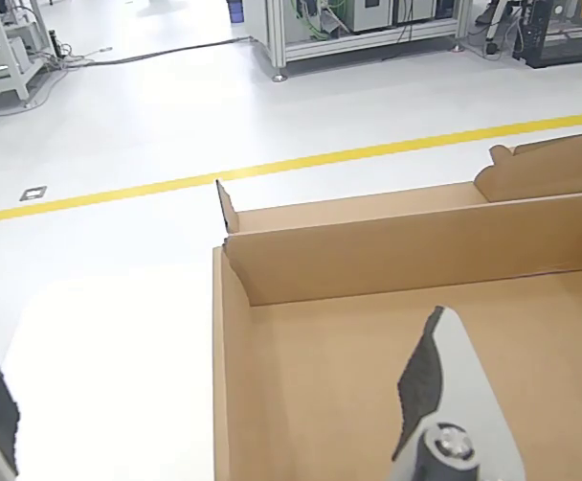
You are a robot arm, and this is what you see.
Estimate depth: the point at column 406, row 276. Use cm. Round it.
40 centimetres.

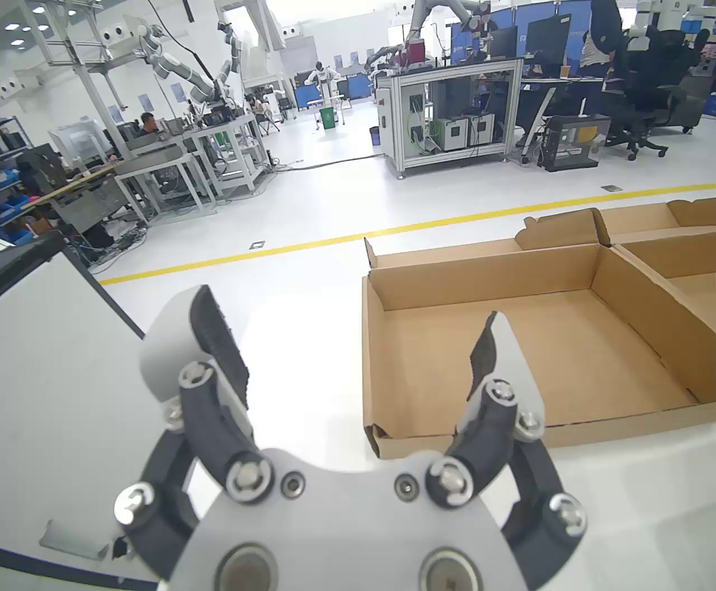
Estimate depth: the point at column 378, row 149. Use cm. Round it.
392 centimetres.

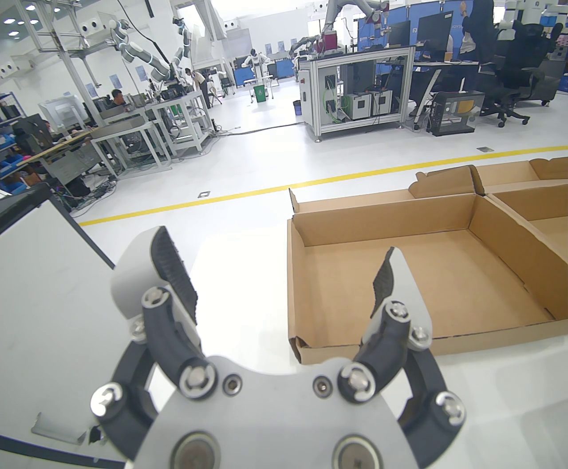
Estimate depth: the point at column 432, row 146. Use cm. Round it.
228 centimetres.

